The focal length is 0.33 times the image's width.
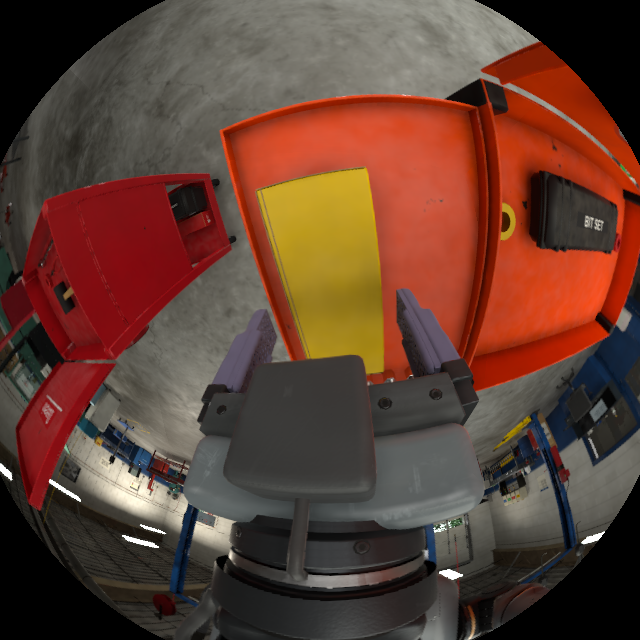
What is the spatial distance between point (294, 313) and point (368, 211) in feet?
0.34

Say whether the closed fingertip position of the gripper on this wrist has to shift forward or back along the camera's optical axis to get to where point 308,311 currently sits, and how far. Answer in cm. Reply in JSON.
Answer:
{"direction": "forward", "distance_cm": 2.8}

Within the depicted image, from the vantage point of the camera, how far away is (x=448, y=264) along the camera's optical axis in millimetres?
249

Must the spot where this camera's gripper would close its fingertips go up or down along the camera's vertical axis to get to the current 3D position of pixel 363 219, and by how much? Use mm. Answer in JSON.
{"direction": "up", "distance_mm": 67}

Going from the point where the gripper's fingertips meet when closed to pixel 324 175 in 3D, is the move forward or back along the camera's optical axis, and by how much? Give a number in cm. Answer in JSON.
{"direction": "back", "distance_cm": 3.6}

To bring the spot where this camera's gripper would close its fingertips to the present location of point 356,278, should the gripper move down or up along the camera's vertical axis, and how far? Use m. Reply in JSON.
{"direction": "up", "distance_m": 0.029}

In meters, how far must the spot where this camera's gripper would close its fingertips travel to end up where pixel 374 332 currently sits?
0.06

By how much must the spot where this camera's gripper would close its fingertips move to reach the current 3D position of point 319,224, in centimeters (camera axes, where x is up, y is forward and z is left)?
(6.4, -1.5, 1.0)

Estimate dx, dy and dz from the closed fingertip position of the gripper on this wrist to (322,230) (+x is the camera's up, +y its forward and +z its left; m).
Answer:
(0.060, -0.013, 0.008)

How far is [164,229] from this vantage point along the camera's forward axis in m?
0.58

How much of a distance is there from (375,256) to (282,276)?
0.07 metres

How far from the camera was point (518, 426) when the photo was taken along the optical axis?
2.71m

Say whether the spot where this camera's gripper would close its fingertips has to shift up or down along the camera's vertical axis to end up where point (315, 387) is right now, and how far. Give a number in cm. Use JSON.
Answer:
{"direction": "down", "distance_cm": 2.0}

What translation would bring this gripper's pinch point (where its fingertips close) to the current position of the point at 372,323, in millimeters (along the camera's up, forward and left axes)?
(-7, 32, -38)

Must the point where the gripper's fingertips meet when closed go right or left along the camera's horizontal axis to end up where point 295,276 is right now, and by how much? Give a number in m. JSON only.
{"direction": "left", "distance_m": 0.029}

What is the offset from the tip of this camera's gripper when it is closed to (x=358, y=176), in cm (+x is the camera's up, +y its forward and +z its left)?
(9.3, -3.7, -1.7)

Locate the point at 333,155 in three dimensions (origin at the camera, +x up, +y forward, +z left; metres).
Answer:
(0.180, 0.186, -0.015)

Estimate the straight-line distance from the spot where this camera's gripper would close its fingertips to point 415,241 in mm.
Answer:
165

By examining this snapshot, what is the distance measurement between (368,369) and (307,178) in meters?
0.19

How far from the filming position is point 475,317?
274 mm
